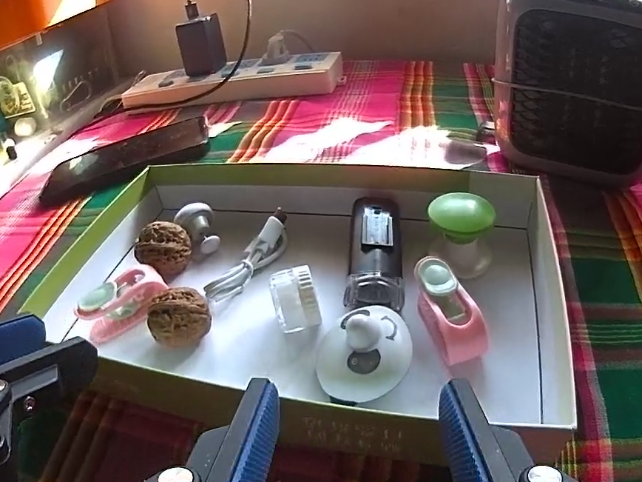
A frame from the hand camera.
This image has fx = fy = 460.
### From which side should air be blown at the green knob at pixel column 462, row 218 to move it toward the photo's middle, left or right?
right

### Suppose the image is cut down the middle and the two halves trade places. Would the green knob then sit in the left-hand half?
yes

